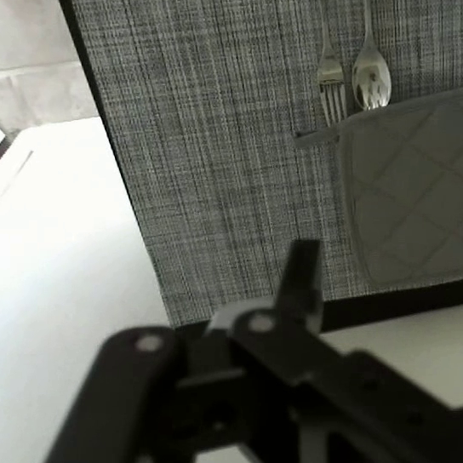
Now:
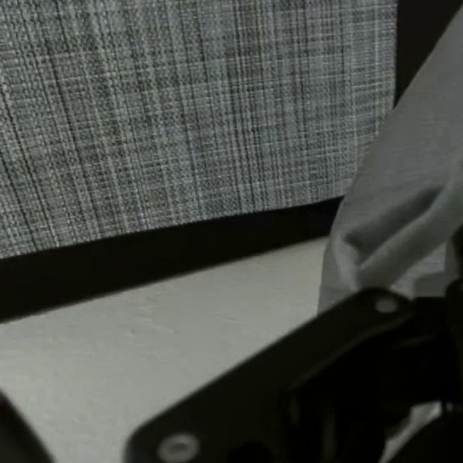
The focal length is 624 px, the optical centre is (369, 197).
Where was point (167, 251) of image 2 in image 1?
[344, 313]
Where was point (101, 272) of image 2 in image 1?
hidden
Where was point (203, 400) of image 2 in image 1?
on the gripper
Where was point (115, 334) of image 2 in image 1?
hidden
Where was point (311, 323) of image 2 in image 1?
on the gripper
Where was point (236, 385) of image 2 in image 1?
on the gripper
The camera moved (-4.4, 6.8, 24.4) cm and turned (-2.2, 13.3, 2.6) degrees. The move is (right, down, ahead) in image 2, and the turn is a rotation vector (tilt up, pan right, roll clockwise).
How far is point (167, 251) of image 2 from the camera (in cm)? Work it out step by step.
In image 1: (344, 313)
Lens distortion: small
Without the rotation = (344, 313) rotated by (2.2, -13.3, -2.6) degrees = (201, 296)
Disparity in y = 296 - 251 = 45 px
Pixels from centre = 296 - 197 = 99 px
Depth = (focal length × move down - pixels from centre × move ahead) / disparity = (624 × 6.8 - 99 × 24.4) / 45 = (4243.2 - 2415.6) / 45 = 1827.6 / 45 = 40.6 cm
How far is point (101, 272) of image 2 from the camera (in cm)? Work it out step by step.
In image 1: hidden, so can't triangulate
Depth ≈ 39.3 cm
